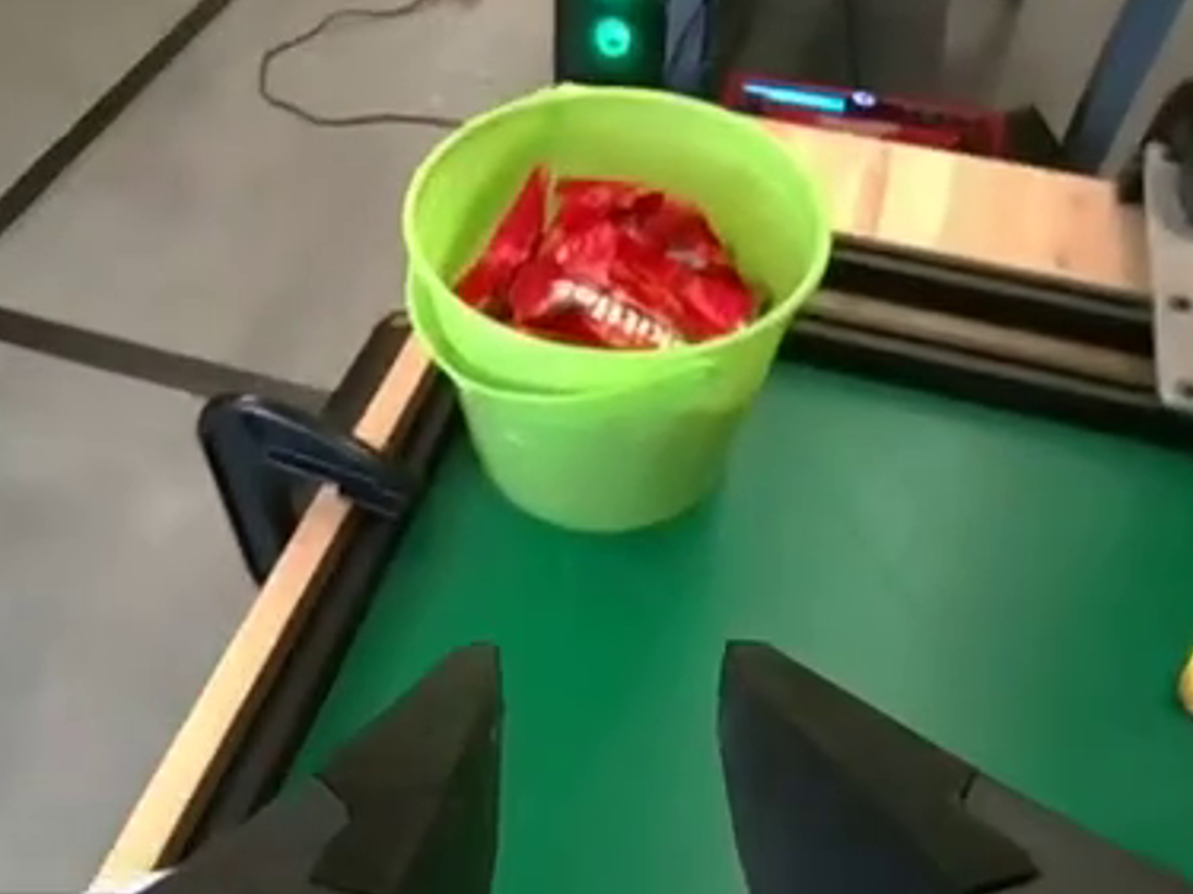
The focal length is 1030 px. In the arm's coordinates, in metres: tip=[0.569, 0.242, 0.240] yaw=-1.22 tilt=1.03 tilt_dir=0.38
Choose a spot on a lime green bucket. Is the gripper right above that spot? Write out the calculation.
Lime green bucket: pixel (602, 424)
Spot straight below the gripper: below the picture
Offset right in the picture ≈ 0.005 m
Offset up in the picture ≈ 0.183 m
Picture right, in the arm's axes = (cos(yaw), sin(yaw)) = (cos(-1.22), sin(-1.22)) = (0.344, -0.939)
Picture up, in the arm's axes = (-sin(yaw), cos(yaw)) = (0.939, 0.344)
Move = offset right × picture right + offset up × picture up = 0.005 × (0.344, -0.939) + 0.183 × (0.939, 0.344) = (0.174, 0.058) m
Target = tip + move = (0.569, 0.242) + (0.174, 0.058) = (0.743, 0.300) m
Length of the move = √(0.174² + 0.058²) = 0.183 m
Lined up (within 0.02 m)? 0.183 ≥ 0.02, so no
